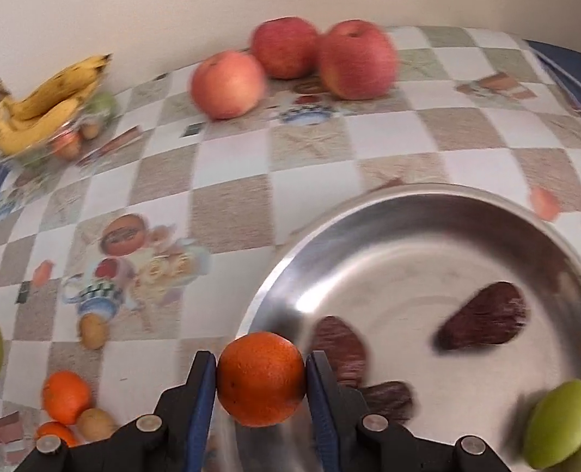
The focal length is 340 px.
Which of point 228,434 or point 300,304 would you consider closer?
point 228,434

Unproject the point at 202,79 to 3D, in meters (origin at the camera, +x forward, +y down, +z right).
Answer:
(0.282, -0.149, -0.078)

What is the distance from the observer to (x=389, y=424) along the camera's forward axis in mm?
71

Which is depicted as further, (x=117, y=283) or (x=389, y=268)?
(x=117, y=283)

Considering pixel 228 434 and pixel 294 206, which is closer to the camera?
pixel 228 434

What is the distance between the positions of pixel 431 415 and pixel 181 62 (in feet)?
1.599

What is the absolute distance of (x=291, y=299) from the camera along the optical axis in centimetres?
18.9

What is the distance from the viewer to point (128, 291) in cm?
23.3

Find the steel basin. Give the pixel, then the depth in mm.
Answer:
[368, 239], 201 mm

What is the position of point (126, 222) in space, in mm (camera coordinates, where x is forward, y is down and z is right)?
(268, -15, -143)

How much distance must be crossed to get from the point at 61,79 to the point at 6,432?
0.390m

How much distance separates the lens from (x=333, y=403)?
0.270 ft

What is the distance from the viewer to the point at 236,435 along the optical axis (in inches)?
5.50

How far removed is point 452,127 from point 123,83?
43.8 centimetres

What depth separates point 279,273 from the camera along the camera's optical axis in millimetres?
182

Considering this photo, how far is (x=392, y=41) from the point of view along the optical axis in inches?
13.64

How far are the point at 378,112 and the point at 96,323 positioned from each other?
28.8 centimetres

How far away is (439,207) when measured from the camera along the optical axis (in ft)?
0.632
